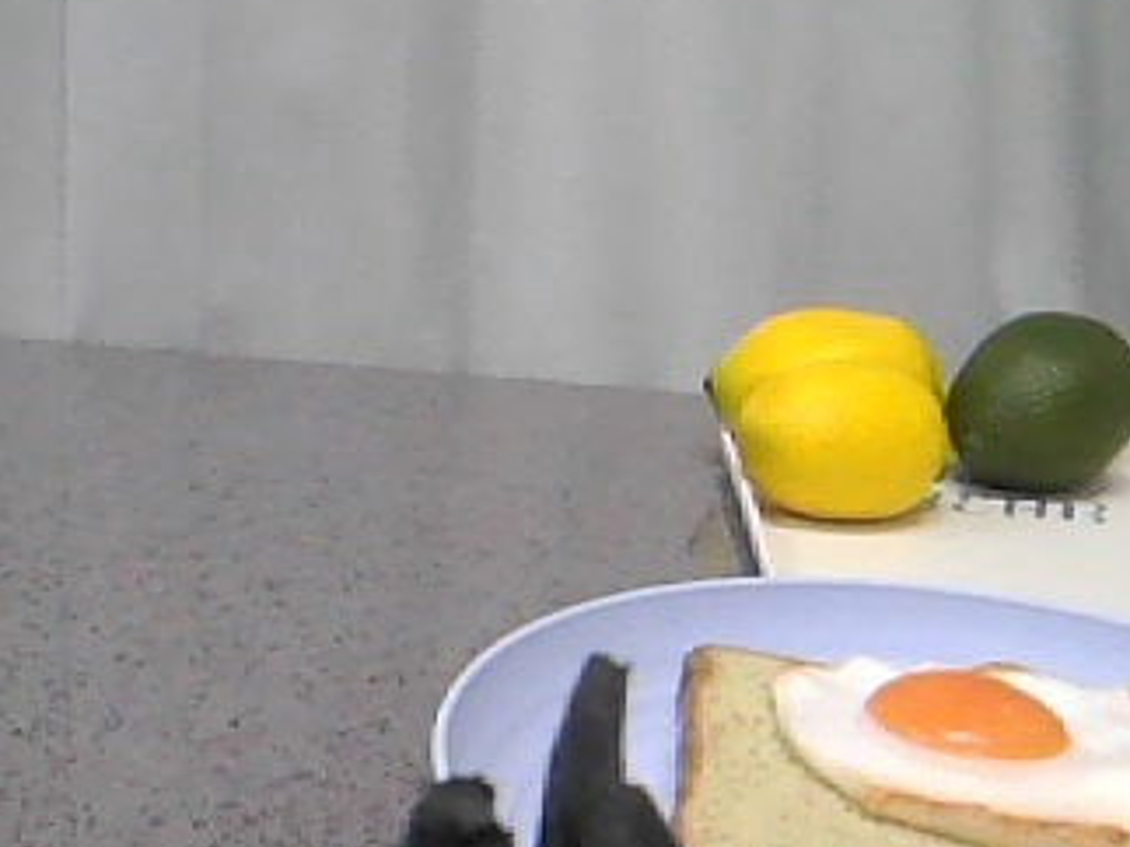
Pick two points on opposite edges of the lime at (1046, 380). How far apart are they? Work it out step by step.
Physical span: about 6.8 cm
Opposite edges: (1046, 313), (1046, 491)
Span in pixels = 491 - 313 = 178 px
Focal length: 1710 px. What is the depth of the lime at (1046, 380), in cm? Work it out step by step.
Depth = focal length * physical span / span in pixels = 1710 * 6.8 / 178 = 65.3 cm
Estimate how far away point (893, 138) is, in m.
0.765
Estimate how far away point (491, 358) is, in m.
0.799
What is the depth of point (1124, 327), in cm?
79.2
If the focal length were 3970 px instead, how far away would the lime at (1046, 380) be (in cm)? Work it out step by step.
Depth = focal length * physical span / span in pixels = 3970 * 6.8 / 178 = 151.7 cm
